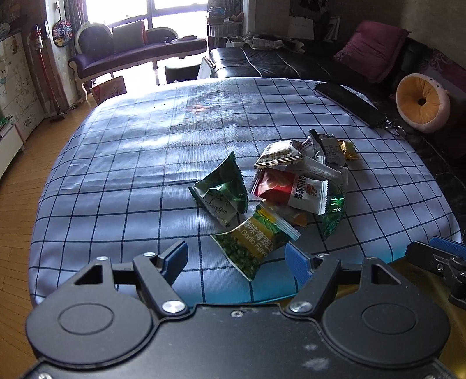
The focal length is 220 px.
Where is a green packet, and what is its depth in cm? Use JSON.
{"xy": [266, 232], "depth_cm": 18.2}
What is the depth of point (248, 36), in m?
1.63
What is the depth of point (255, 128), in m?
0.33
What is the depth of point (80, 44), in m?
1.61
